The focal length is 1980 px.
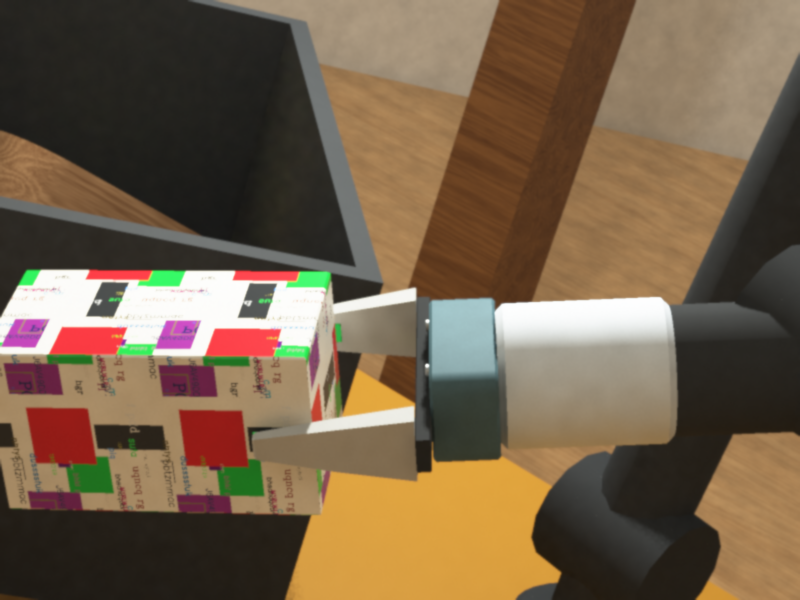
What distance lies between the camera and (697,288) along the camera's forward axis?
1034 mm

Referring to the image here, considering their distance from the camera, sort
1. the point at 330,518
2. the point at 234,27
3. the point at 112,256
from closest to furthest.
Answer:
the point at 112,256
the point at 330,518
the point at 234,27

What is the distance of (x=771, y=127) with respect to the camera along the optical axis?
100.7cm

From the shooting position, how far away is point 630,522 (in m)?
1.057

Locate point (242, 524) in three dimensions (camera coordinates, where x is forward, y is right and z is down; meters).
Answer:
(1.048, -0.083, 0.119)

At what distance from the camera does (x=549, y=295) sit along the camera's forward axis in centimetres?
361.0

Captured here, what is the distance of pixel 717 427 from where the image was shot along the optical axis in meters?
0.788

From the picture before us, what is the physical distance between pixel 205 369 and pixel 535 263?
7.118 feet

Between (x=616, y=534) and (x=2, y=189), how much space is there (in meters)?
0.386

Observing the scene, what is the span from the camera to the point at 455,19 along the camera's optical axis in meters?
4.420

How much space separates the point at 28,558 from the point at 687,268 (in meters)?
2.998

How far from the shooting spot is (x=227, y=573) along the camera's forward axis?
3.479 feet

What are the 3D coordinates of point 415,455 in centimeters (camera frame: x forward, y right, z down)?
(76.4, 0.6, 6.0)

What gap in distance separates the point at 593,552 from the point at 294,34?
436 mm

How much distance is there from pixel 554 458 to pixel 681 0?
5.726 feet

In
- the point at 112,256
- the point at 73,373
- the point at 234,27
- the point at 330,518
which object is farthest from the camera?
the point at 234,27

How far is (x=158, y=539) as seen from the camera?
104.5cm

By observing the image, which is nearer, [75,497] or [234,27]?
[75,497]

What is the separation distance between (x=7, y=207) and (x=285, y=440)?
252 mm

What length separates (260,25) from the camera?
52.35 inches

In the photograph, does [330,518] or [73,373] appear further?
[330,518]

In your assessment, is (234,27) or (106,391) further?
(234,27)

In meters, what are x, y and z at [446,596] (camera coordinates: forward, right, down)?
(1.167, 0.027, 0.175)
